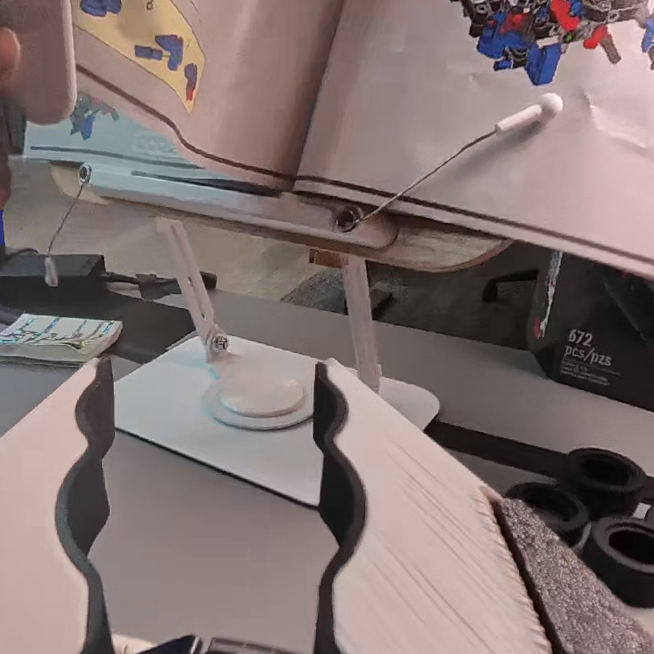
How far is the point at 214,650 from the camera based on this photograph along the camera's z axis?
0.195 m

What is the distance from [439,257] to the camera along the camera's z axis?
319mm

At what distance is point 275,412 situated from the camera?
448mm

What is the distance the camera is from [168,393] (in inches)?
18.81

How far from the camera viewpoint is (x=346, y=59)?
32.1 centimetres

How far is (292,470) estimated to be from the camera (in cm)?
39.9

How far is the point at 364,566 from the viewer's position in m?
0.081
